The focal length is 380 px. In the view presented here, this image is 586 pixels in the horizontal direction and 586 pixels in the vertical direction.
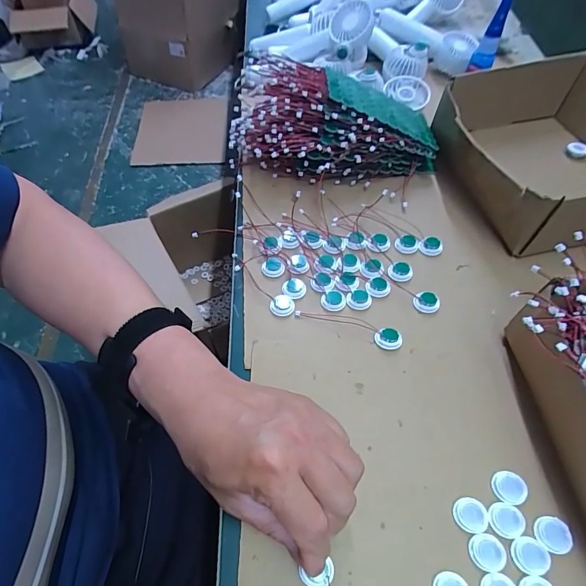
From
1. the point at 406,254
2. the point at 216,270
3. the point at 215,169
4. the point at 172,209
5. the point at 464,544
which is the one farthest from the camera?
the point at 215,169

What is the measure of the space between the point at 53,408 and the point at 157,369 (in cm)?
12.2

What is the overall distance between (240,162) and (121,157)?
145.3 cm

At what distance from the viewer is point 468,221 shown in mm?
446

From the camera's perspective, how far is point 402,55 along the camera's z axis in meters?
0.597

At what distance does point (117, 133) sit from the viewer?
1774mm

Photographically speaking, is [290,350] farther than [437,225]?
No

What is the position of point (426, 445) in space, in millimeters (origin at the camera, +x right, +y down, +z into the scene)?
(102, 121, 293)

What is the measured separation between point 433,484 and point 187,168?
160.2 cm

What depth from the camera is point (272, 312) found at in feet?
1.179

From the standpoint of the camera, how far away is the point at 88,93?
201.6cm

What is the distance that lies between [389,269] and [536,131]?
316 mm

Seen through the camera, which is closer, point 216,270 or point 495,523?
point 495,523

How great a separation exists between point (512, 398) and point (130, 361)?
0.305 meters

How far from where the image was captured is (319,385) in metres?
0.317

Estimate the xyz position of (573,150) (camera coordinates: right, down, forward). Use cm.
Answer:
(31.7, -15.4, 51.0)

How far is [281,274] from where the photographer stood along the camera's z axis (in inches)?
15.18

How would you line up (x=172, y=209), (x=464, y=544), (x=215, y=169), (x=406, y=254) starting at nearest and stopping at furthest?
1. (x=464, y=544)
2. (x=406, y=254)
3. (x=172, y=209)
4. (x=215, y=169)

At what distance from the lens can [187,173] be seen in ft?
5.331

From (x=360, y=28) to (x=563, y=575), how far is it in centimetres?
63.0

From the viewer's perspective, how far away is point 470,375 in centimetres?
32.9

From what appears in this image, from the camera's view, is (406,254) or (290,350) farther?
(406,254)

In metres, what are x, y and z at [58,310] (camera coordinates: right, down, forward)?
(-0.189, 0.015, 0.284)
